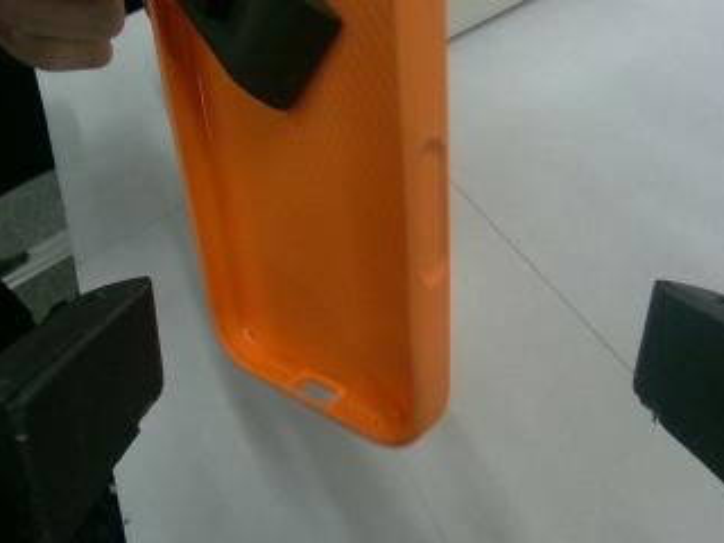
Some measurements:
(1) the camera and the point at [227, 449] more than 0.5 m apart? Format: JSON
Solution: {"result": false}
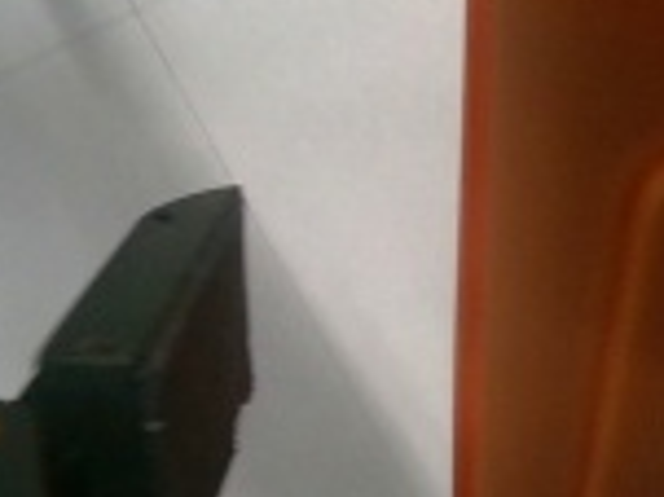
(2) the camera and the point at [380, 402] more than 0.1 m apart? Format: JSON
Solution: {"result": true}
